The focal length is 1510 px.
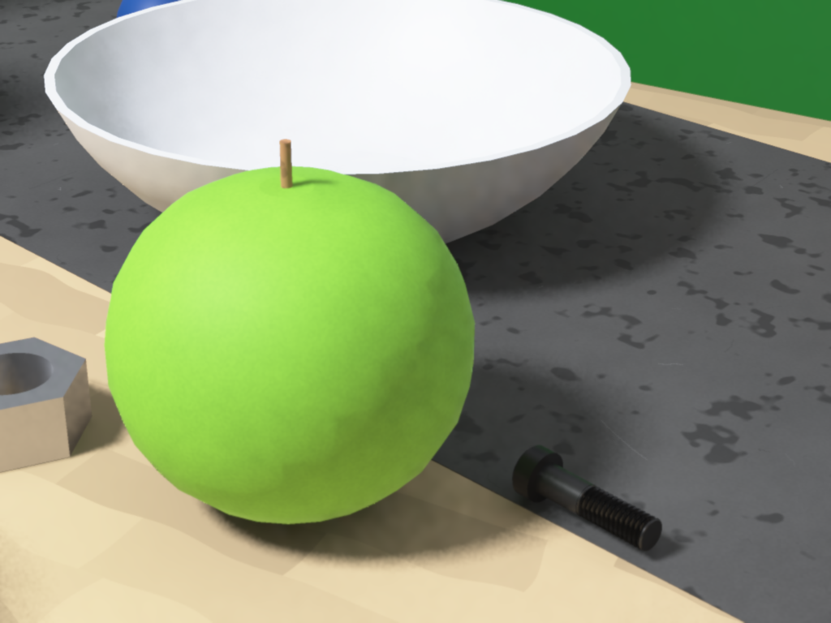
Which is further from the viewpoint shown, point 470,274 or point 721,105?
point 721,105

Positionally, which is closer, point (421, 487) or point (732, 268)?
point (421, 487)

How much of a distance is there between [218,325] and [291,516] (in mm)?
47

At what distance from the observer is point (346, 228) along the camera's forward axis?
30.7cm

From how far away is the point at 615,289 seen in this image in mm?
443

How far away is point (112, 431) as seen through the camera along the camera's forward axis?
1.220 ft

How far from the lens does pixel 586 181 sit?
1.693 feet

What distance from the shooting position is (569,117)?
0.49m

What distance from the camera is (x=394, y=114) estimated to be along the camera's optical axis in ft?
1.77

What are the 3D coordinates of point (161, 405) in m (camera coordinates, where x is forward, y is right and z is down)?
(0.304, -0.051, 0.019)

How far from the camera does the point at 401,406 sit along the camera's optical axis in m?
0.30

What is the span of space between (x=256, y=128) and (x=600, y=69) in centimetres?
12.5

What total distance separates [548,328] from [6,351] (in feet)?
0.48

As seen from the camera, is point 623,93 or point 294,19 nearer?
point 623,93

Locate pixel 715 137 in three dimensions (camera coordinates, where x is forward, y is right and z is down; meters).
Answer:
(0.555, 0.110, -0.064)

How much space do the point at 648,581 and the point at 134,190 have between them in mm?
198

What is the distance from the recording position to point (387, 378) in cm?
30.1

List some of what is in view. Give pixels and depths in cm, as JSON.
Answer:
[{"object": "bolt", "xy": [583, 498], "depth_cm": 33.3}]
